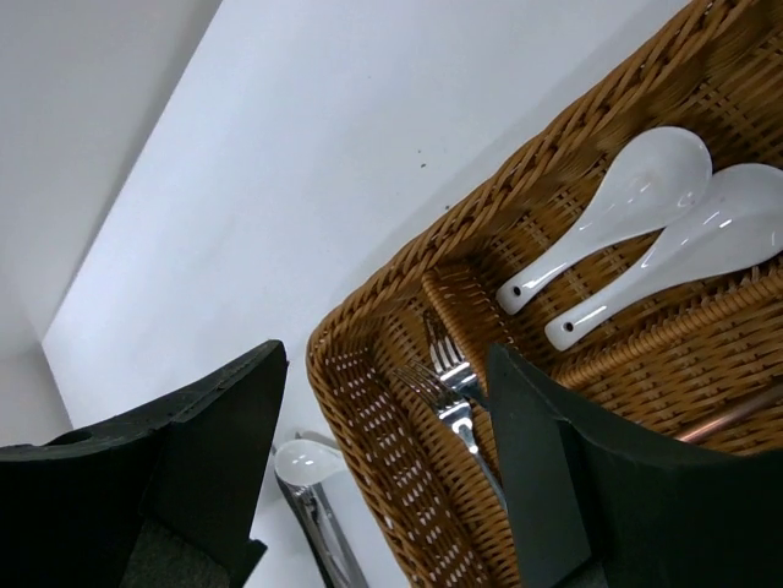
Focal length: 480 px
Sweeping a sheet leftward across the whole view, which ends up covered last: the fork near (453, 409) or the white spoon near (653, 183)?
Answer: the fork
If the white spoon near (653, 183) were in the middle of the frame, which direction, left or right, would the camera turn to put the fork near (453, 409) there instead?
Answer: left
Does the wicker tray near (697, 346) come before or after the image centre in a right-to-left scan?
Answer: before
